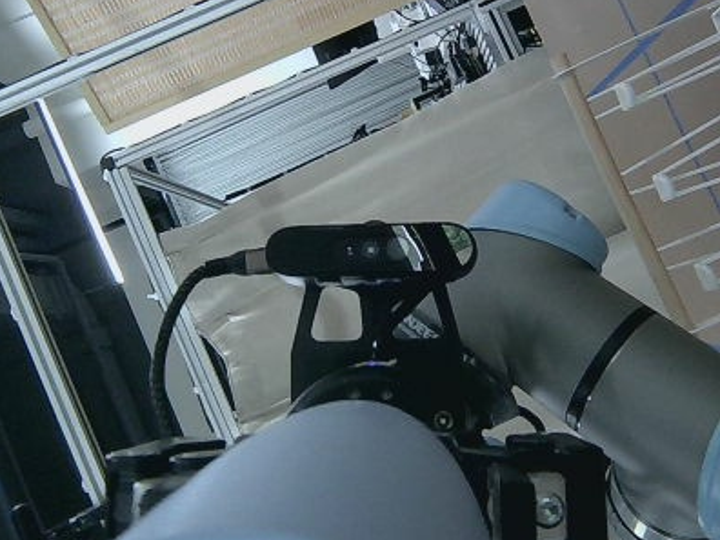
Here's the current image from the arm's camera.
The range from the camera to the spot at (x=162, y=104) is 1.86 meters.
From the viewpoint of this photo, the spot at (x=353, y=13) is 1.78 meters away.
Of the spot at (x=513, y=70) and the spot at (x=550, y=15), the one with the larger depth is the spot at (x=513, y=70).
Of the spot at (x=317, y=362) and the spot at (x=440, y=204), nearest the camera position is the spot at (x=317, y=362).
The segment joining the spot at (x=317, y=362) and the spot at (x=550, y=15) has a length of 0.98 meters.
